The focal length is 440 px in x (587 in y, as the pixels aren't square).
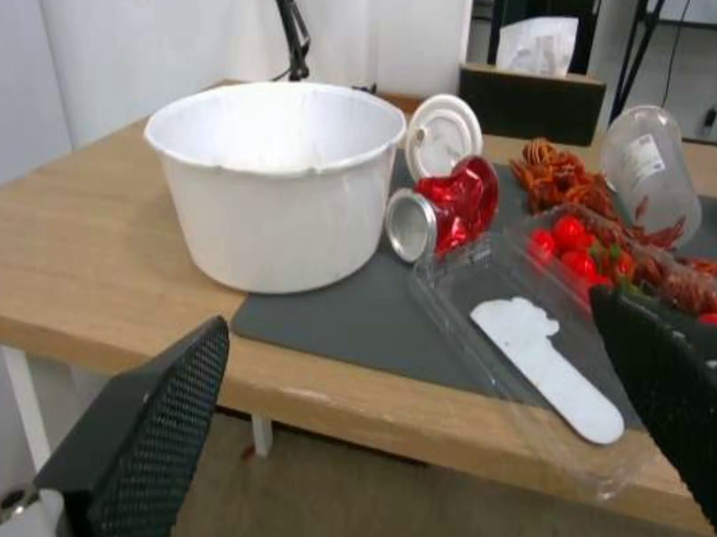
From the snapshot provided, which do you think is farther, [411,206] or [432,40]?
[432,40]

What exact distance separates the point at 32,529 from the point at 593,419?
11.47 inches

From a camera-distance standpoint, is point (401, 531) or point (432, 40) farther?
point (401, 531)

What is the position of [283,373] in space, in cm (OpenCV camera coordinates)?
(-5.2, 5.5, 30.5)

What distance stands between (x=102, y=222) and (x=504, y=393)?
414 mm

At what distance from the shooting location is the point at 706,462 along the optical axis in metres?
0.079

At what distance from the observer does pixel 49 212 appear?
18.78 inches

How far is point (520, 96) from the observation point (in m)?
0.704

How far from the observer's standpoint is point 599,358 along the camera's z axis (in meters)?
0.314

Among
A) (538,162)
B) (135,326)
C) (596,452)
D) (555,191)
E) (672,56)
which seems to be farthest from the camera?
(672,56)

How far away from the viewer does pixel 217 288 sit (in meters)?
0.381

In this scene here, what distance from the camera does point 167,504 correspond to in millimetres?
88

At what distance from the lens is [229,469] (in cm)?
119.2

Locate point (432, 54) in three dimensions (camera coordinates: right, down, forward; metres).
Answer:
(0.131, -0.284, 0.779)

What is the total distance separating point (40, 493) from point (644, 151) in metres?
0.558

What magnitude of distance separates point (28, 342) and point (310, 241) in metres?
0.228

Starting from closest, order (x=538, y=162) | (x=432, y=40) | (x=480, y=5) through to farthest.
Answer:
1. (x=538, y=162)
2. (x=432, y=40)
3. (x=480, y=5)

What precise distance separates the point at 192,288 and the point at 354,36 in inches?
23.06

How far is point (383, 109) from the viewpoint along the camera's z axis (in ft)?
1.478

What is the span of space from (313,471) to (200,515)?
0.294m

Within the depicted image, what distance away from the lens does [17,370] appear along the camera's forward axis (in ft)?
1.650

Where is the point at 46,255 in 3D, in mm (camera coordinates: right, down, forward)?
(-289, -9, 411)

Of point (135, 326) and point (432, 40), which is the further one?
point (432, 40)
